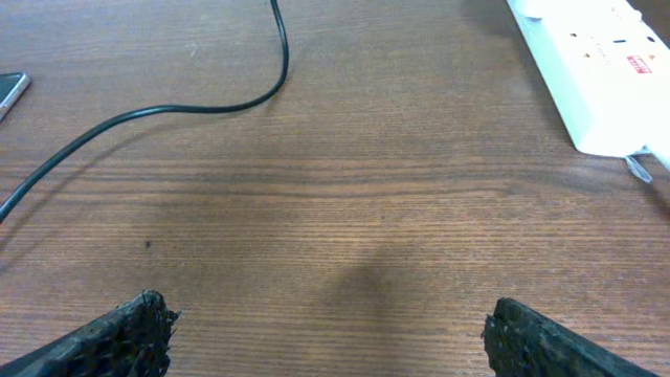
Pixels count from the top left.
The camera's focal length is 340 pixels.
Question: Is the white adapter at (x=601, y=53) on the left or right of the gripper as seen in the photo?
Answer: The answer is right.

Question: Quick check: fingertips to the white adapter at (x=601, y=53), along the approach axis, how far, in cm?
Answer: Around 14.5 cm to go.

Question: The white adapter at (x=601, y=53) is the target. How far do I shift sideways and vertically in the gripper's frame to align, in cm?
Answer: Shift 16.0 cm right and 6.0 cm up.

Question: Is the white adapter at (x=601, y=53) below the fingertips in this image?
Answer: No.

